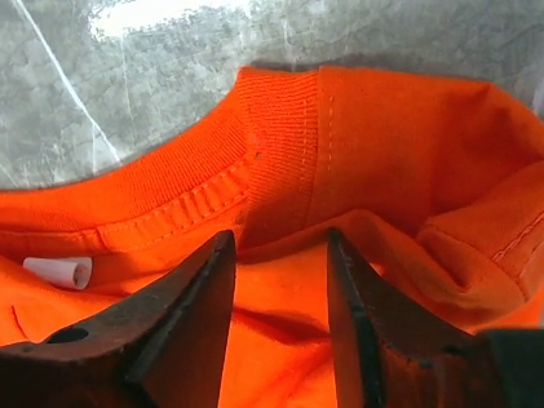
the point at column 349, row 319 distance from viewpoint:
0.088 m
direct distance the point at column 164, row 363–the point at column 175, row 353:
0.006 m
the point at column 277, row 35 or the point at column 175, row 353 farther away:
the point at column 277, row 35
